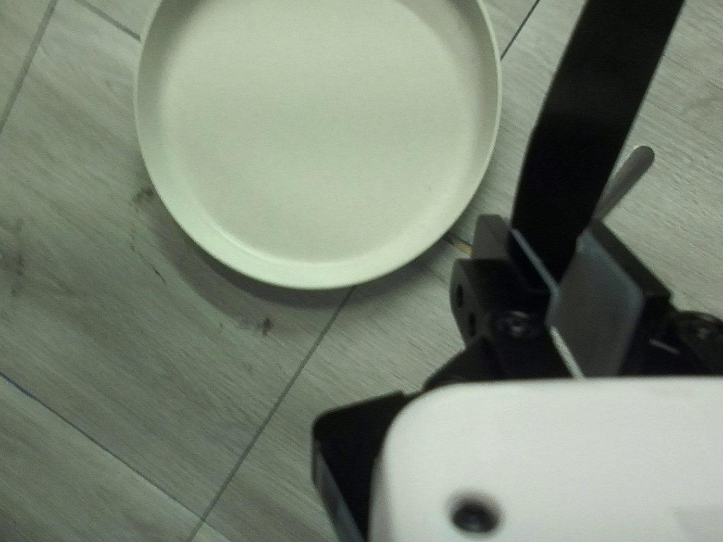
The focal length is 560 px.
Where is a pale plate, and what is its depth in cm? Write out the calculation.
Location: (319, 82)
Opposite edges: (138, 134), (495, 134)
Apparent size = 495 - 138 = 357 px
Physical size: about 25.2 cm
Distance = focal length * physical size / apparent size = 560 * 25.2 / 357 = 39.5 cm
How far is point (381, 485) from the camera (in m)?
0.074
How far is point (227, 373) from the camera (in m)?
0.455
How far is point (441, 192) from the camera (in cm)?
39.0
